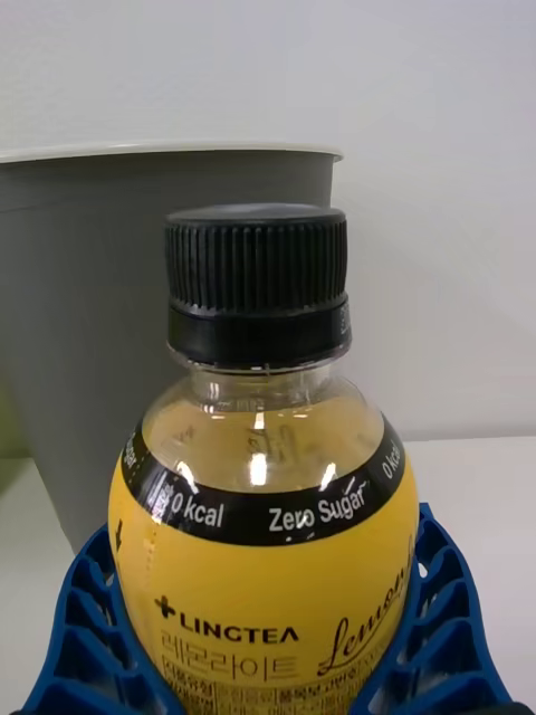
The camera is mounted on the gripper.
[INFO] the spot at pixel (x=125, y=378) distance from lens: 17.7 cm.
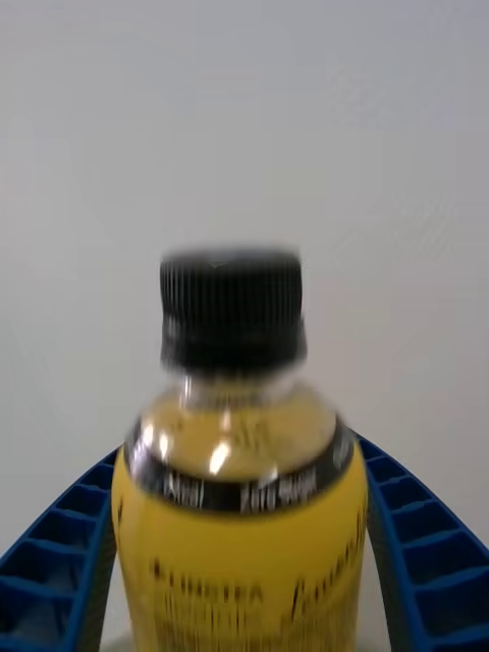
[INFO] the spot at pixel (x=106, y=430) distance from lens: 27.8 cm.
